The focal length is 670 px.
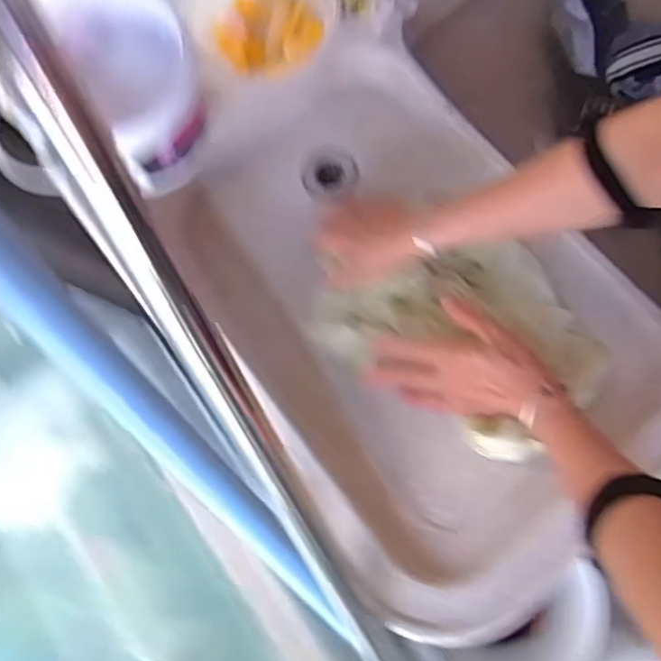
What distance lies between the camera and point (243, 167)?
2.362 feet

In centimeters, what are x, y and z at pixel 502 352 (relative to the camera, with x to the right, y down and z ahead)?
(14.8, 1.6, 57.7)

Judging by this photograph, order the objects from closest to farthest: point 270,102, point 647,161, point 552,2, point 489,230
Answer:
point 647,161 → point 489,230 → point 270,102 → point 552,2

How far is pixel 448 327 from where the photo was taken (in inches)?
25.14

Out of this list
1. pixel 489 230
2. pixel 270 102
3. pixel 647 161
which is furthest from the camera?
pixel 270 102

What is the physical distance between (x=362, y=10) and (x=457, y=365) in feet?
1.17

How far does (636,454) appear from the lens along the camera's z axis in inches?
23.15

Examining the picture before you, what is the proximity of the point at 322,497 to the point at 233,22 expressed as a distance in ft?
1.49

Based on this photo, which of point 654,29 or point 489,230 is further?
point 654,29

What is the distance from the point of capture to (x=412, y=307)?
66.5 cm

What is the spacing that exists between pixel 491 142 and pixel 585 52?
0.653 feet

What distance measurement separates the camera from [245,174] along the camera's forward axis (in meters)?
0.72

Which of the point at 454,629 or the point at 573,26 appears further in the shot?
the point at 573,26

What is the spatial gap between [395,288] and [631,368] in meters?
0.23

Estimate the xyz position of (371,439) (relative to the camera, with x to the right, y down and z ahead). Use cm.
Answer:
(4.1, 10.0, 66.3)

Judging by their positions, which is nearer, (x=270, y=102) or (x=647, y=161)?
(x=647, y=161)

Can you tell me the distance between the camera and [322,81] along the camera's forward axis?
744 mm

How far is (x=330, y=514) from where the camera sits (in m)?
0.57

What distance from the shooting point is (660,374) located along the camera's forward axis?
606mm

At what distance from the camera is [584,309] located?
625 mm

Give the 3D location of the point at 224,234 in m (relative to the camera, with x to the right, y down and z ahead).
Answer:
(-0.121, -0.113, 0.779)

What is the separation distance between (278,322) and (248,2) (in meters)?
0.35

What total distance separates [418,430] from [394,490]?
57 mm
